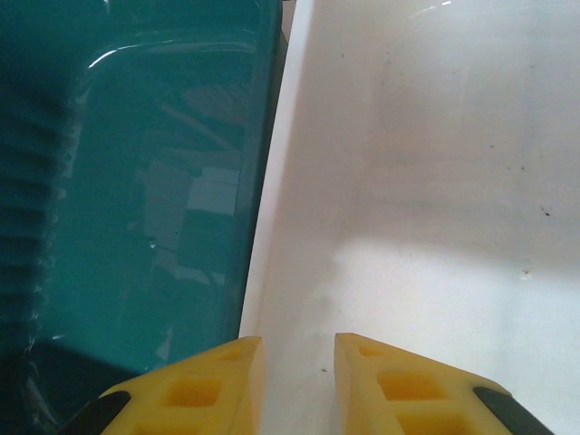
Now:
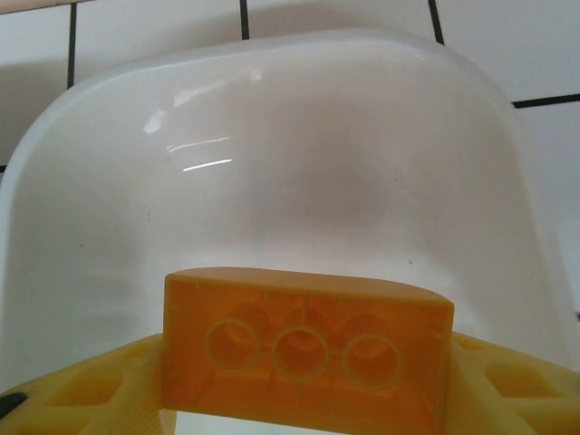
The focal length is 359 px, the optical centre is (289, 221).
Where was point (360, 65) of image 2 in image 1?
out of view
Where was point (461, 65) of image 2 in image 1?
out of view
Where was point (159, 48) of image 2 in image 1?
out of view
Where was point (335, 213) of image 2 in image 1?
out of view
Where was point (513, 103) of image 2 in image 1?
out of view
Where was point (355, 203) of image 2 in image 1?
out of view
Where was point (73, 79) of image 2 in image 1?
out of view
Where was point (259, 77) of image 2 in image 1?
out of view
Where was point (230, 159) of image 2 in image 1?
out of view
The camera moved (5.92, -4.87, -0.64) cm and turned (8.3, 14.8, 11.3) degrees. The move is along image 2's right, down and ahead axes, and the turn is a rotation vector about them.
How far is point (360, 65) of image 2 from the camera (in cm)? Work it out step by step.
Match in image 1: out of view, so can't triangulate
Depth by eye: about 11.6 cm
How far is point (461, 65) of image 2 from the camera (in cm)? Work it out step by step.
Match in image 1: out of view, so can't triangulate
Depth by eye: about 10.8 cm
